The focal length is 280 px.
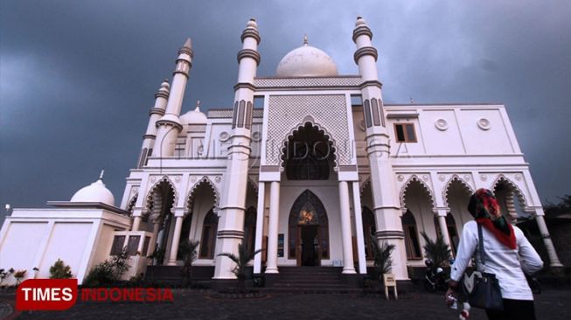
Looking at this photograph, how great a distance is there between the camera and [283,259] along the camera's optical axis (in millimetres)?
12547

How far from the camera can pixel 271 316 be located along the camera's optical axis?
5168 millimetres

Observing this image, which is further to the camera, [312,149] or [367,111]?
[312,149]

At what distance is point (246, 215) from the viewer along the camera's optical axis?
13.8m

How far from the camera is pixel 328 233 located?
13.0 metres

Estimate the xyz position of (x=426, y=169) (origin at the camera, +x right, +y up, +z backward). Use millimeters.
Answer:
(6385, -416, -12695)

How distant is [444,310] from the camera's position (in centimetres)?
580

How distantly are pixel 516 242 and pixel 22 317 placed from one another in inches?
278

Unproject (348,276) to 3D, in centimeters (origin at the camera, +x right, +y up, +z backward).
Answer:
(210, -390, -936)

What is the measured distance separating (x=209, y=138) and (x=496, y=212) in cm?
1481

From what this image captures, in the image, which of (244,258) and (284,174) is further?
(284,174)

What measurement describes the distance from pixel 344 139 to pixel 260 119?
550 centimetres

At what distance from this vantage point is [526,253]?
6.64 feet

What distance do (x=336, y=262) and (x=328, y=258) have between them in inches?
20.2

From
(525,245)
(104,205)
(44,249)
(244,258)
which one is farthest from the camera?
(104,205)

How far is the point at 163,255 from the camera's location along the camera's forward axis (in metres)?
12.7

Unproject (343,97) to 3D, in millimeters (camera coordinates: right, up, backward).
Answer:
(2522, 2732, -12234)

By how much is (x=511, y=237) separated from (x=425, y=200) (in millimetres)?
12809

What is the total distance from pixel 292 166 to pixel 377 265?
6929 mm

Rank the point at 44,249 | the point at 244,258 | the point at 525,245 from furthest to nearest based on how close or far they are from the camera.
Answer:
the point at 44,249 > the point at 244,258 > the point at 525,245

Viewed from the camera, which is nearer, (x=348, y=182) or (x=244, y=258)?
(x=244, y=258)

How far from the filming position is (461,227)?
12.8m

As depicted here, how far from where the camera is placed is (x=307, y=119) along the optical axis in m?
12.0
